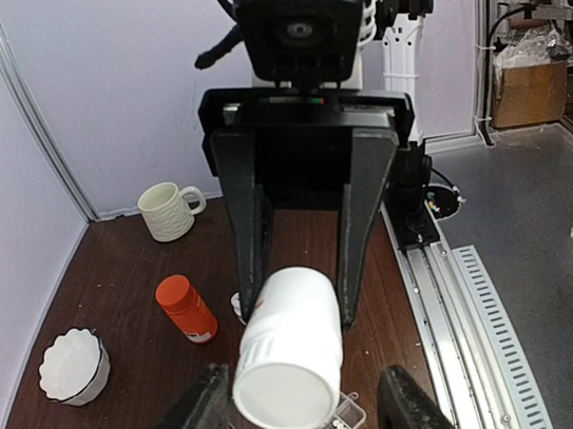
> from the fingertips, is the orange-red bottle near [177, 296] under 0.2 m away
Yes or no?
No.
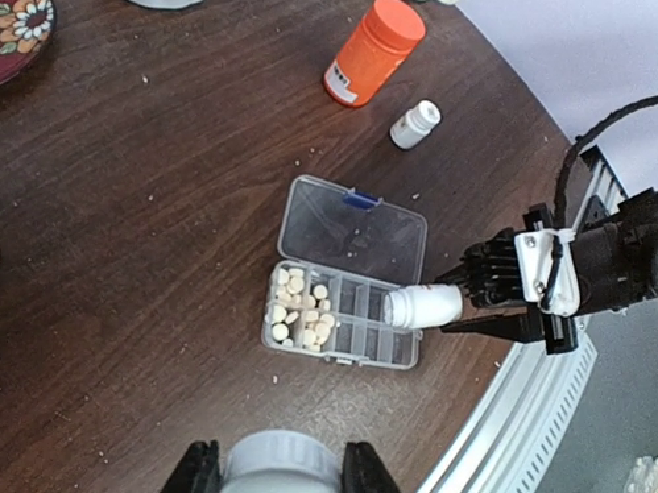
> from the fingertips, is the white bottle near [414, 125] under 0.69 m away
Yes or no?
Yes.
